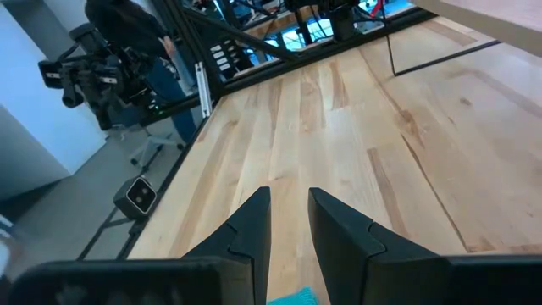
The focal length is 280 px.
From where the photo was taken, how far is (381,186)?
280 millimetres

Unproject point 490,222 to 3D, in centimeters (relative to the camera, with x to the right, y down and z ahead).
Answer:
(16.9, 5.4, 20.8)

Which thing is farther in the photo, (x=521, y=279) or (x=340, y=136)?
(x=340, y=136)

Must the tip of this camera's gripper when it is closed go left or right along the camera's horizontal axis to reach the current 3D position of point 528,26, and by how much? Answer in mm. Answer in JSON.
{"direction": "right", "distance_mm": 108}

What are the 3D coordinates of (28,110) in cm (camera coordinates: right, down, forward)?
(-282.4, -48.8, 319.6)

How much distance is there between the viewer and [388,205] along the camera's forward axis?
25.9cm

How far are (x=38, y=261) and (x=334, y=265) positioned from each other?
2.928m

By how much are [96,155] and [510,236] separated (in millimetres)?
4567

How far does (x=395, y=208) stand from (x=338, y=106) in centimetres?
24.1

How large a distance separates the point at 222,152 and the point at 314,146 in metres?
0.178

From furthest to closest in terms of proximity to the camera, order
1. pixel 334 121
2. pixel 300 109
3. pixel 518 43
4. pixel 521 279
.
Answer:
pixel 300 109, pixel 334 121, pixel 518 43, pixel 521 279

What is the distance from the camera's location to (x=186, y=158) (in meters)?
0.528

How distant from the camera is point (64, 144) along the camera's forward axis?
3485 mm

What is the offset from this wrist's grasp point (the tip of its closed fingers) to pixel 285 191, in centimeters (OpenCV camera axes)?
(0.9, 2.9, 22.5)

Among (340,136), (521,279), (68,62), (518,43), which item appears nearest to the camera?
(521,279)

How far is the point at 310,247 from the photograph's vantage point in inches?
10.07

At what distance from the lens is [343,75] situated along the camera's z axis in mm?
550

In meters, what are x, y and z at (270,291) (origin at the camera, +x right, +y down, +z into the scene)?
(0.001, 0.120, 0.236)

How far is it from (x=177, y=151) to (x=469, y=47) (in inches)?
108.00

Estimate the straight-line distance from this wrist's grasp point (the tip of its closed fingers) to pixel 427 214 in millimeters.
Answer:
180

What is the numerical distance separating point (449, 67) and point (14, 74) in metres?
4.292

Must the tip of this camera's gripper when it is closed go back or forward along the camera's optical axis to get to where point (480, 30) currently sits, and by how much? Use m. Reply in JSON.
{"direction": "forward", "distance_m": 0.052}

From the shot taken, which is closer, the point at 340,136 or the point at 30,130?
the point at 340,136

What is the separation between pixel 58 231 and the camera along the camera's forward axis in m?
2.470

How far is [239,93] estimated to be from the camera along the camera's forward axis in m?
0.734

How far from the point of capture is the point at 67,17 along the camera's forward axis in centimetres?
376.0

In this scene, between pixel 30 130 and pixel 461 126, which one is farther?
pixel 30 130
